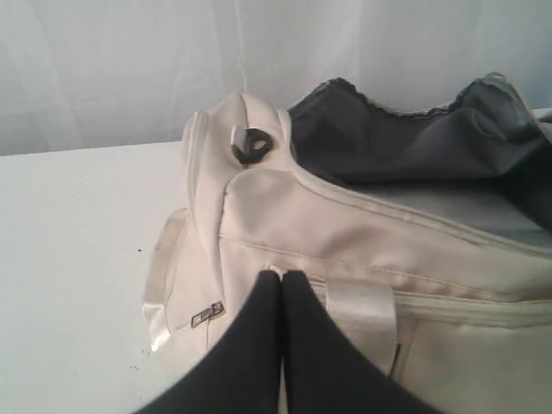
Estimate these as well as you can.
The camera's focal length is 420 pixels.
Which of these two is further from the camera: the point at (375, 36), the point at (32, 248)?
point at (375, 36)

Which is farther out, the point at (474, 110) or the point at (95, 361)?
point at (474, 110)

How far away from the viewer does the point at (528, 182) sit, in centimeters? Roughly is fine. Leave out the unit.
45

